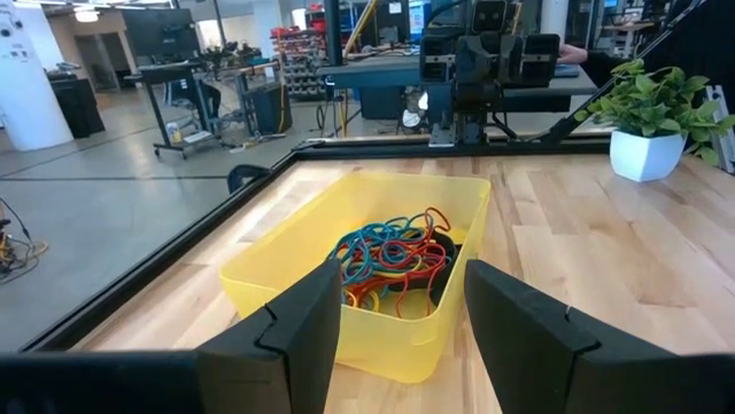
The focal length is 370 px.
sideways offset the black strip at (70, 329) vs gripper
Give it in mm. 259 left
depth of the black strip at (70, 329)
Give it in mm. 304
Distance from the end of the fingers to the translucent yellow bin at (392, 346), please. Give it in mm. 148
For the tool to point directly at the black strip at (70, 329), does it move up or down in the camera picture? down
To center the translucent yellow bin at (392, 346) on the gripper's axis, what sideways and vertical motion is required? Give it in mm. 3 right and 110 down
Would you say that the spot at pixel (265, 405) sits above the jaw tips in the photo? no
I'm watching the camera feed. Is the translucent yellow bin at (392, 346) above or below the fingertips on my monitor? below
